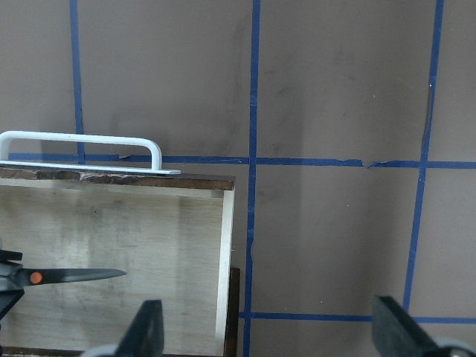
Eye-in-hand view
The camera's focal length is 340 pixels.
Prompt: Should the end effector go left or right so it's aligned with the dark blade at (27, 277)? Format: JSON
Response: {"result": "left"}

Prompt: Forward distance along the gripper's pointing direction, fingertips to the handle (cm)? Format: JSON
Response: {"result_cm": 19.3}

Prompt: In gripper-forward terms, how far away is the dark blade at (27, 277) from the tips (cm)? Format: JSON
Response: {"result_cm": 14.3}

Prompt: Relative to the gripper, is the handle on the left? Format: JSON
Response: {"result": true}

Prompt: Which vertical adjustment, up or down in the camera picture, aims the jaws straight at the handle? Format: JSON
Response: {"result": "up"}

